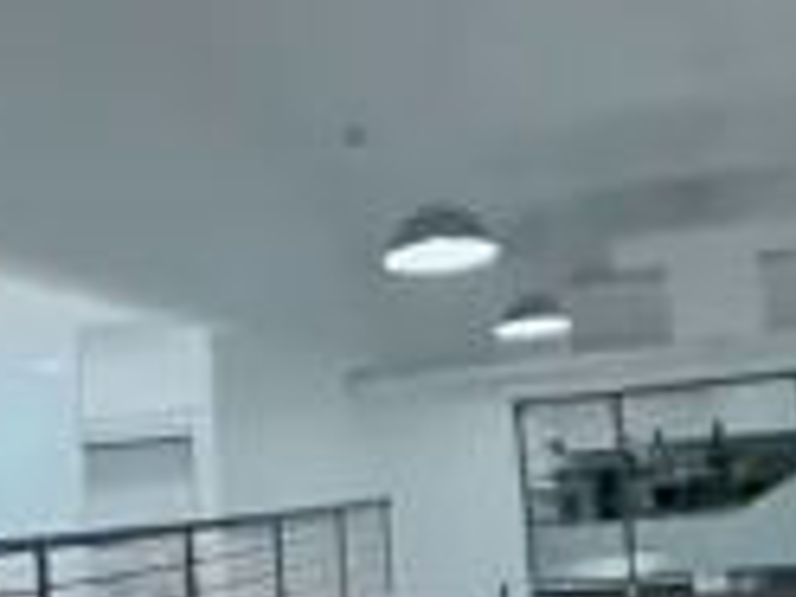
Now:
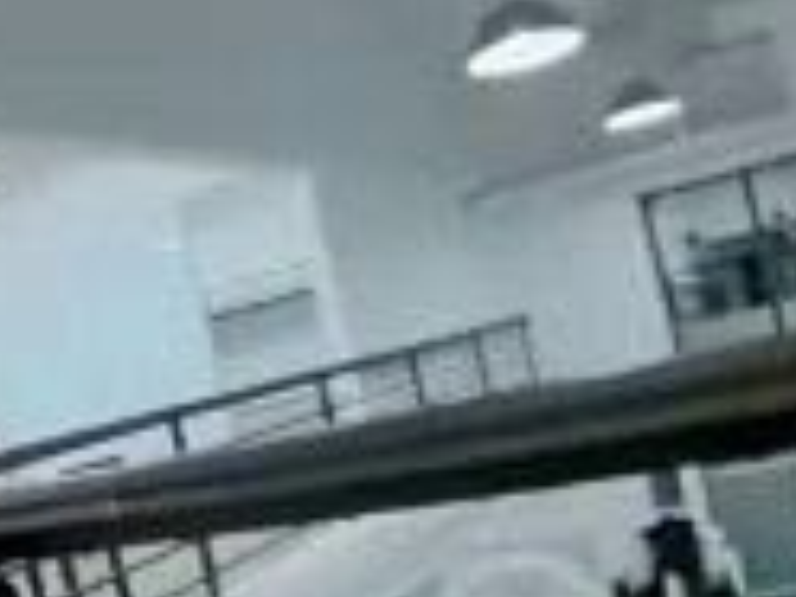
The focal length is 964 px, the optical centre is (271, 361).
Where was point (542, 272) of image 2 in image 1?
[411, 458]
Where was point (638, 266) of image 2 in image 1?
[504, 466]
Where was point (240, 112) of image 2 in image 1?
[158, 259]
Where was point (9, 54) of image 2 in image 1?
out of view
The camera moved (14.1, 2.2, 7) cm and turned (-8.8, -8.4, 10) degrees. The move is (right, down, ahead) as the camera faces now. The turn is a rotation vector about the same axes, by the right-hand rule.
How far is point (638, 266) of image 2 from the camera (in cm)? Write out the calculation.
Same point in image 1: (504, 466)
Lens distortion: too large to triangulate
Depth by eye ≈ 684.9 cm
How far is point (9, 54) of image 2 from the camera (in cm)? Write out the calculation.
Same point in image 1: out of view, so can't triangulate
Depth by eye ≈ 366.8 cm
